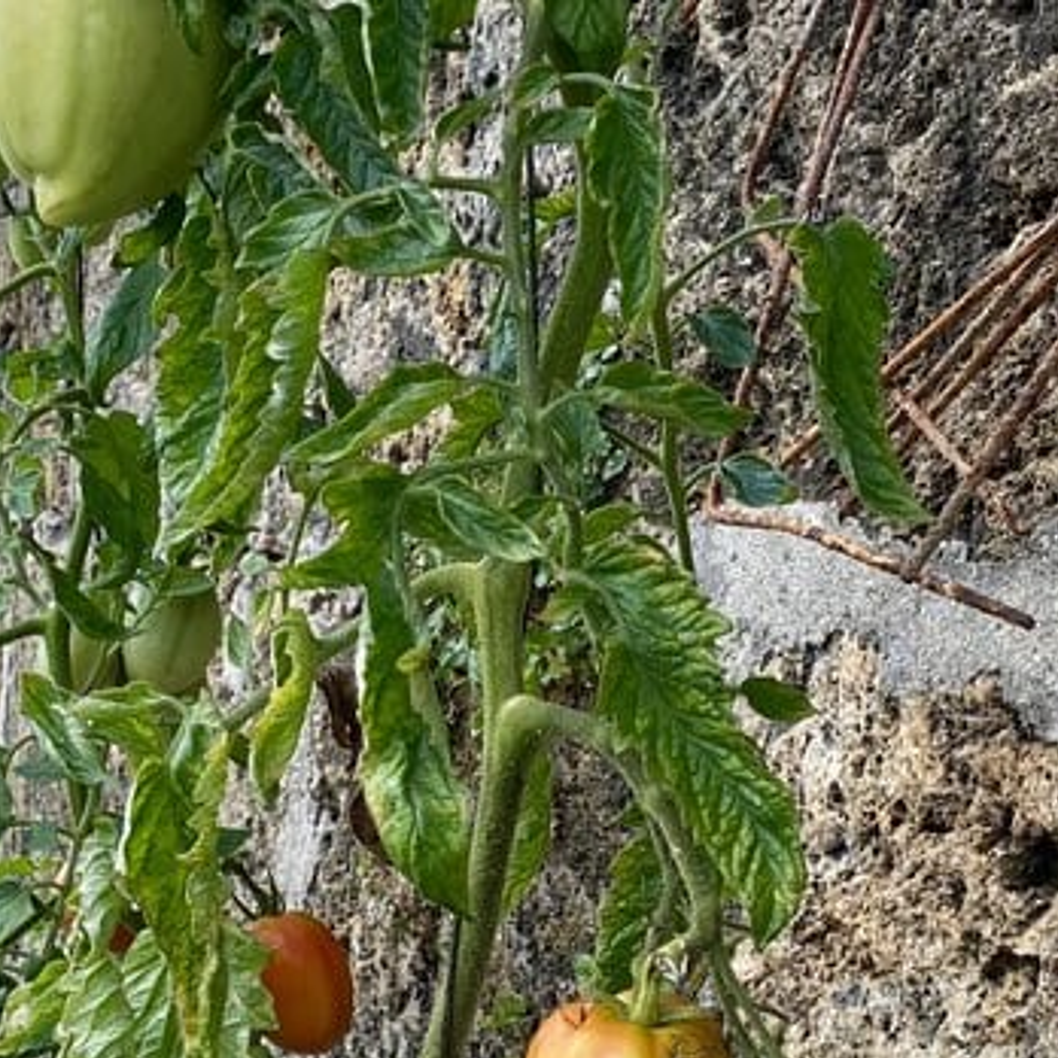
Tell me: the spot at pixel (737, 259) or the green leaf at (691, 722), which is nearer the camera? the green leaf at (691, 722)
Guess how far the spot at pixel (685, 719) is from the lens. Roughly is fine. 24 inches
Would you say the spot at pixel (858, 992) lies more than 60 inches from where the camera is? nope
how far away is the spot at pixel (737, 259) from the spot at pixel (685, 719)
Roughly is fine. 12 inches
What distance separates the spot at pixel (922, 904) from the camera? Roughly is fine. 30 inches
Estimate the true distance between the green leaf at (691, 722) and the spot at pixel (922, 904). Roughly is fine. 7 inches
